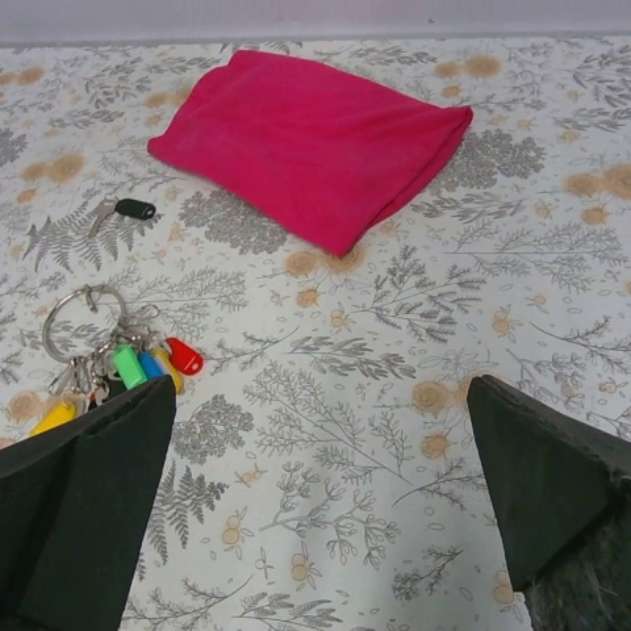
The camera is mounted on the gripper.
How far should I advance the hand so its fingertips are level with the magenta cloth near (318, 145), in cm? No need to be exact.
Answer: 41
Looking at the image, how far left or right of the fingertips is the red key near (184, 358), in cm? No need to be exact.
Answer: 12 to the left
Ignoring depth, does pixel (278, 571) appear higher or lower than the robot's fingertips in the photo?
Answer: lower
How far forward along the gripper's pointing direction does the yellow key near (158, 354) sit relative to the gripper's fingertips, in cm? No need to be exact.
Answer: 19
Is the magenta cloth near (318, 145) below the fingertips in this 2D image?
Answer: no
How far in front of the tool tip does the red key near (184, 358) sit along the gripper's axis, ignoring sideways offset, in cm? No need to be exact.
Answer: 18
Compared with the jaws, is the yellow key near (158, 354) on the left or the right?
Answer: left
